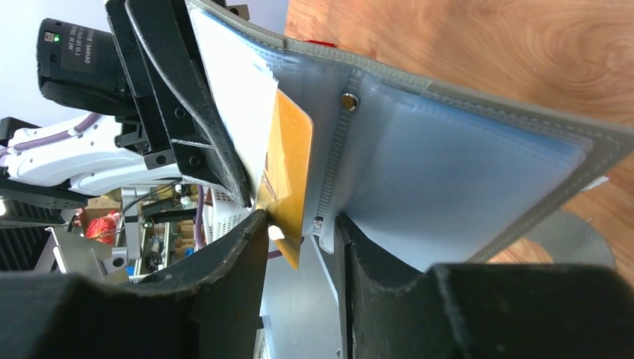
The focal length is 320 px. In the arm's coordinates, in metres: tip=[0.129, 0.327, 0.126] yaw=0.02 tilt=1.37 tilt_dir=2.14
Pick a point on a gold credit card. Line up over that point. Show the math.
Gold credit card: at (282, 186)
Going straight down, the gripper lands at: (313, 216)
Error right in the image ≈ 0.022 m (measured in the arm's xy plane; from this camera angle, the point appears left of the landing spot)
Error up in the image ≈ 0.013 m
Image right, in the arm's axes = (cos(yaw), sin(yaw)) = (cos(0.02), sin(0.02)) = (1.000, 0.020)
Image up, in the arm's axes = (-sin(yaw), cos(yaw)) = (-0.020, 1.000)
Move = error right · image right + error up · image up = 0.022 · (1.000, 0.020) + 0.013 · (-0.020, 1.000) = (0.022, 0.013) m
Target = tip + move = (0.129, 0.327) + (0.022, 0.013) = (0.151, 0.340) m
Length of the move = √(0.022² + 0.013²) = 0.026 m
Lined up before moving (within 0.02 m)? 0.026 ≥ 0.02, so no
